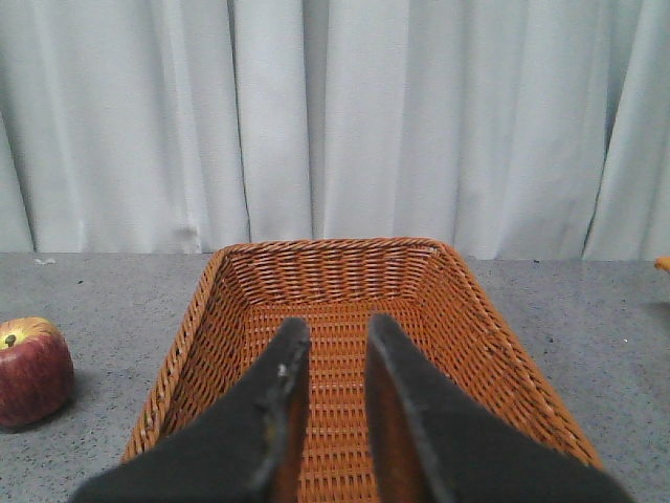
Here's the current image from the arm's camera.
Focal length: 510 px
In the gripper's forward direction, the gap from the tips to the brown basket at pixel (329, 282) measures 380 mm.
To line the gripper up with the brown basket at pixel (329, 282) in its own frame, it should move 1 mm left and 164 mm down.
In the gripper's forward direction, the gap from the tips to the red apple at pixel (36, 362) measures 211 mm.
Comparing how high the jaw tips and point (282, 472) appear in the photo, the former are higher.
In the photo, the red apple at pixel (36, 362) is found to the left of the gripper.
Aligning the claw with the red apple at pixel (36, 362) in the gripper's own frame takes 204 mm left and 140 mm down.
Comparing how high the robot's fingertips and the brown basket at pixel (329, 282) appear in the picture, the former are lower.
